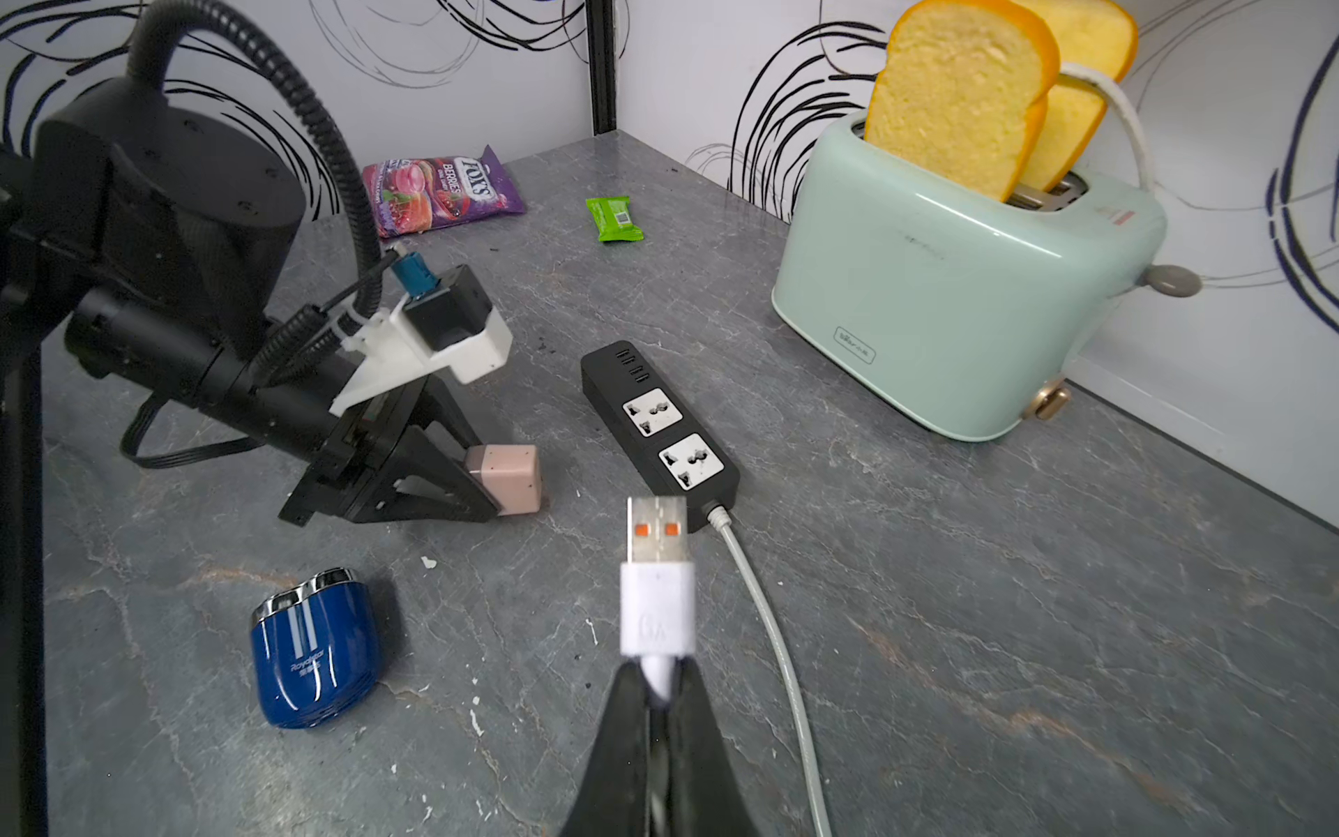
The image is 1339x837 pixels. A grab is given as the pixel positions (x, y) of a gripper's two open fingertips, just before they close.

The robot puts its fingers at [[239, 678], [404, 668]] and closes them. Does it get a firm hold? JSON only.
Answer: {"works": true}

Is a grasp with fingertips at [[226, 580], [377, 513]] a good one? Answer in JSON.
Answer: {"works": false, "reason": "misses"}

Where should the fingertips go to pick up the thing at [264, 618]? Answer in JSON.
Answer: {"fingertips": [[251, 697], [400, 614]]}

